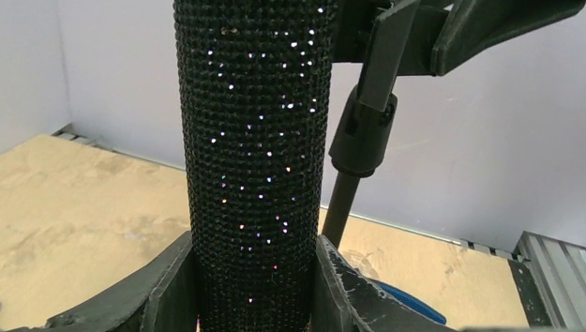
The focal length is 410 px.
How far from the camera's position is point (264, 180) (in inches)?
3.83

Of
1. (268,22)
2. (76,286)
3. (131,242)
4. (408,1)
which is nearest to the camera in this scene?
(268,22)

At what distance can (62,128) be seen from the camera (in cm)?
66.7

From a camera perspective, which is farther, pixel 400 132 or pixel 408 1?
pixel 400 132

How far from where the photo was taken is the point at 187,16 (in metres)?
0.088

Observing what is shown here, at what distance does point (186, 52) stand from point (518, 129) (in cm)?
52.5

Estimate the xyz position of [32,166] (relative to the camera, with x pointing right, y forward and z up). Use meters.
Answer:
(-0.360, 0.541, -0.001)

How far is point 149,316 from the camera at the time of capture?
3.01 inches

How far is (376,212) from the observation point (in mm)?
614

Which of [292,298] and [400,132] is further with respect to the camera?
[400,132]

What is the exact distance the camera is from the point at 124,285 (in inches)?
3.60

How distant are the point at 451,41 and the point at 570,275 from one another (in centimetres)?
49.4

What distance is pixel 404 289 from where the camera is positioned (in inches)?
17.87

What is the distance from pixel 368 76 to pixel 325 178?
0.445 meters

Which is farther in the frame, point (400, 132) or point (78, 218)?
point (400, 132)

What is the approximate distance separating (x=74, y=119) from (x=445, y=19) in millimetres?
680

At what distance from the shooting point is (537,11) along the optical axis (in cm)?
17.8

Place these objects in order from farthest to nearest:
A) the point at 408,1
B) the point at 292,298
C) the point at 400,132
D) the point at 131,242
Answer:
the point at 400,132 > the point at 131,242 > the point at 408,1 > the point at 292,298

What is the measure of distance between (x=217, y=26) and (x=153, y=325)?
0.062 meters

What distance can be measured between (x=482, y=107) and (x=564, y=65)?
0.311 feet

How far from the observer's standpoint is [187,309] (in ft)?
0.353

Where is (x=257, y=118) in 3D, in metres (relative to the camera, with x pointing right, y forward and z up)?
(-0.008, 0.091, 0.011)

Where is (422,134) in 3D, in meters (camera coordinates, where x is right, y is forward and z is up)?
(0.172, 0.547, 0.042)
